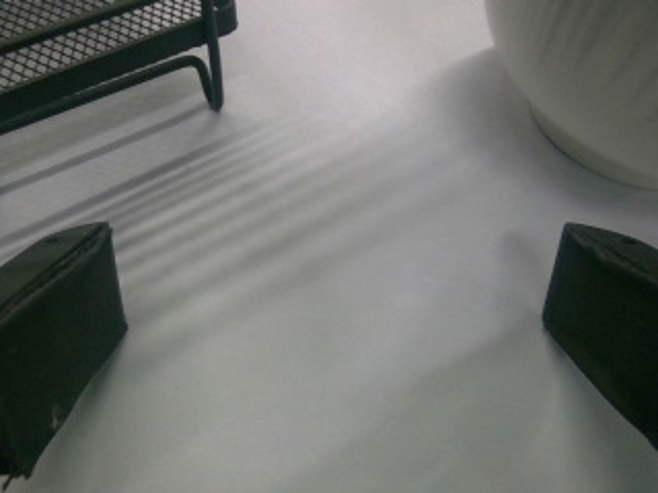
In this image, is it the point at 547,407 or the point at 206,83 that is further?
the point at 206,83

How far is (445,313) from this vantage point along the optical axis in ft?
0.334

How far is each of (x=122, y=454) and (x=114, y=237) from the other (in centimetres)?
5.0

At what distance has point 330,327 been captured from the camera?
0.322ft

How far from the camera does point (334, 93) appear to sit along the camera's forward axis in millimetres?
135

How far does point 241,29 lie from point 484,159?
3.54 inches

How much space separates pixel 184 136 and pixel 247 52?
4.0 centimetres

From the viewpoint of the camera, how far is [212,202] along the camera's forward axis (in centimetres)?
11.2

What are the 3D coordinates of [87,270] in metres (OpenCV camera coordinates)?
(-0.042, 0.004, 0.074)

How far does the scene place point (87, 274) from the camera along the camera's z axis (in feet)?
0.244

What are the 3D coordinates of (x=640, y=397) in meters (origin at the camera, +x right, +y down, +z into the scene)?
(0.048, 0.023, 0.071)

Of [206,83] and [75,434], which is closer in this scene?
[75,434]

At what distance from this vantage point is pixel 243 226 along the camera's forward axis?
109 mm

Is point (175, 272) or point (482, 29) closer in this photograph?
point (175, 272)

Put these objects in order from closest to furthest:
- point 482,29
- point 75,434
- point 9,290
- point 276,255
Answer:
point 9,290, point 75,434, point 276,255, point 482,29

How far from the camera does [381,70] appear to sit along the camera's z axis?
0.141 m

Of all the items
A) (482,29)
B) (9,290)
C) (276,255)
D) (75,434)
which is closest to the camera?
(9,290)

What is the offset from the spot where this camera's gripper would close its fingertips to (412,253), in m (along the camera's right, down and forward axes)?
(0.016, 0.000, -0.003)

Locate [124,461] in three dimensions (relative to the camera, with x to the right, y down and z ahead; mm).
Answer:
(-39, 41, 83)

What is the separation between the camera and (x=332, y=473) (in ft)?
0.277

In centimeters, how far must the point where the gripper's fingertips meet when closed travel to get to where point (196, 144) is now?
5.1

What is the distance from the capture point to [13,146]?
0.384ft

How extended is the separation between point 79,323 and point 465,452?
75 millimetres

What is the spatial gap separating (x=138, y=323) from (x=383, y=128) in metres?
0.083

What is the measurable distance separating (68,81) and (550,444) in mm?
123

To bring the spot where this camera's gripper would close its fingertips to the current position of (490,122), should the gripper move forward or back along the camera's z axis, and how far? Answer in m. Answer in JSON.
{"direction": "forward", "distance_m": 0.020}

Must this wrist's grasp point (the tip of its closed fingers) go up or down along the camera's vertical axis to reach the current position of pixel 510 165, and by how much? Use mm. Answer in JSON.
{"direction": "up", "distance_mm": 24}
